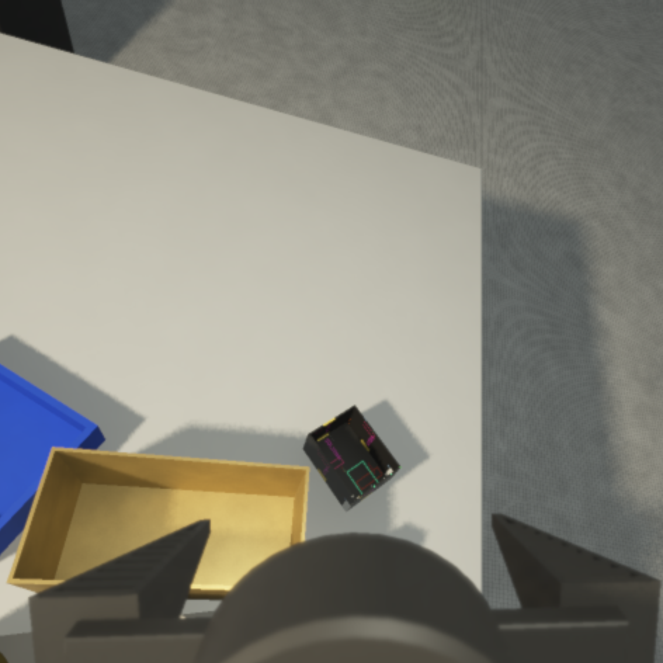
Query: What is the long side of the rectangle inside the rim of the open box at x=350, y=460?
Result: 7.1 centimetres
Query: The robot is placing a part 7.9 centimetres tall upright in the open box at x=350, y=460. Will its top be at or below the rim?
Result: No
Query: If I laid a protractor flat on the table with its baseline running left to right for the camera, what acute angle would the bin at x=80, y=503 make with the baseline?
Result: 3 deg
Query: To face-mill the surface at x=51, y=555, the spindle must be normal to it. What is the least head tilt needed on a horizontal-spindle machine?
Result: 0 deg
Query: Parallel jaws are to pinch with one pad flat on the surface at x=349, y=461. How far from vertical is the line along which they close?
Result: 0 deg
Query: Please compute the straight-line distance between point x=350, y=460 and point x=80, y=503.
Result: 23.8 centimetres
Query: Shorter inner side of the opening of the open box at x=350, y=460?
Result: 5.2 centimetres
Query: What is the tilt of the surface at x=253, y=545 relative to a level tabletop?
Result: 0 deg
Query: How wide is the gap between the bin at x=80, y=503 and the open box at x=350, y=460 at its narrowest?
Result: 2.9 centimetres
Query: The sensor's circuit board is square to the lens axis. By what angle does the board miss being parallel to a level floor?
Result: 32 deg
